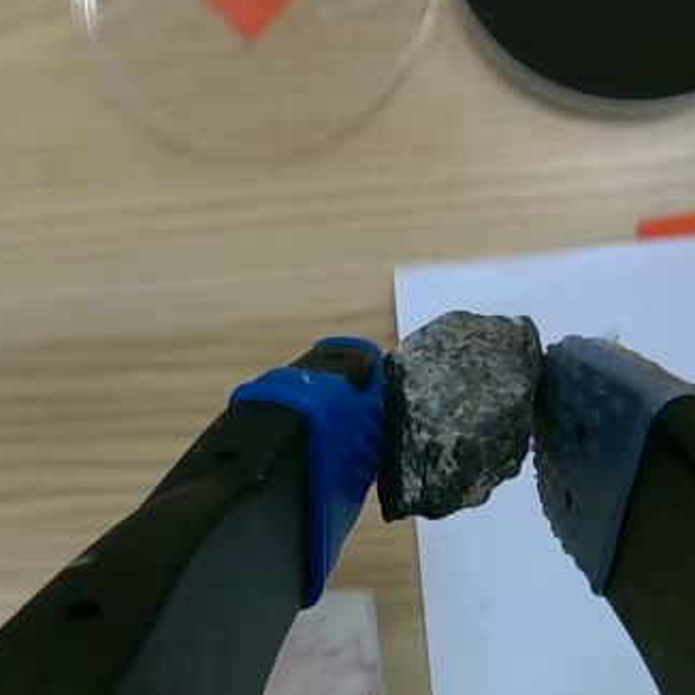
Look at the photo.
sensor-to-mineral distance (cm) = 12.7
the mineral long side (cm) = 3.2
